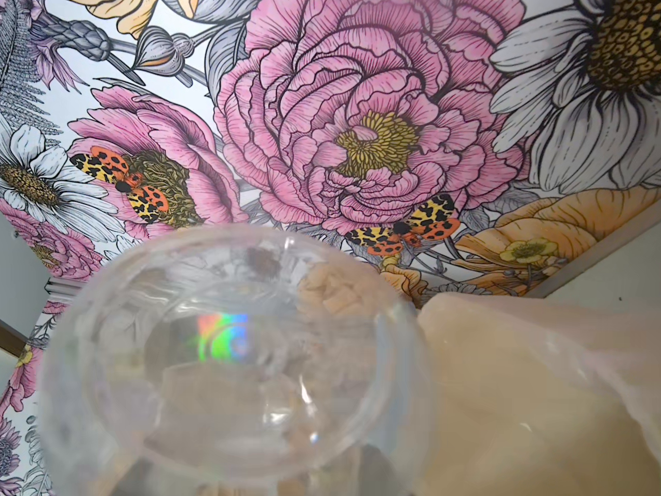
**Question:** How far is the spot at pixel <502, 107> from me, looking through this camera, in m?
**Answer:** Around 0.393 meters.

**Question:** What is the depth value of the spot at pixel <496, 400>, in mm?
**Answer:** Around 311 millimeters.

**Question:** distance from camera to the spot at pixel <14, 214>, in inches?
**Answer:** Around 21.7 inches.

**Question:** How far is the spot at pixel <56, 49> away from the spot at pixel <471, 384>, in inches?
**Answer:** Around 20.0 inches.

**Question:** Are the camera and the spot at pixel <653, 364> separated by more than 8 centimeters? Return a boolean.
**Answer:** True

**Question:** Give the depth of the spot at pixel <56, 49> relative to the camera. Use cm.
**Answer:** Around 33.0 centimeters.

